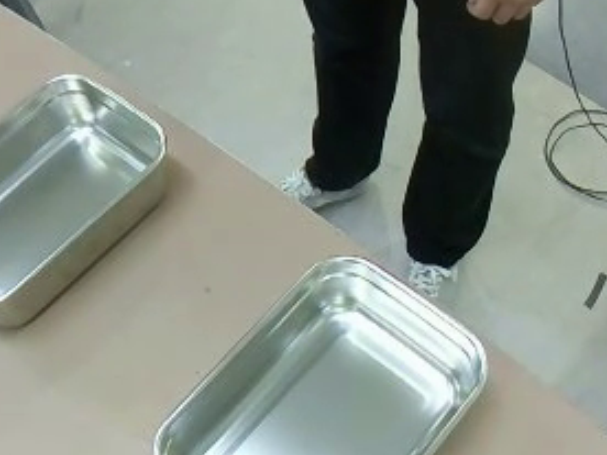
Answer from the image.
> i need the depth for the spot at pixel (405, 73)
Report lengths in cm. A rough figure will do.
190
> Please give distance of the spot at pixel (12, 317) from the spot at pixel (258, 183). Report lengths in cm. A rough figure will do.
21
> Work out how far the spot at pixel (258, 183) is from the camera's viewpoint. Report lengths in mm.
591
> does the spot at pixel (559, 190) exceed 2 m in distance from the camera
No.
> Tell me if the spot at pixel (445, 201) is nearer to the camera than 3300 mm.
Yes.
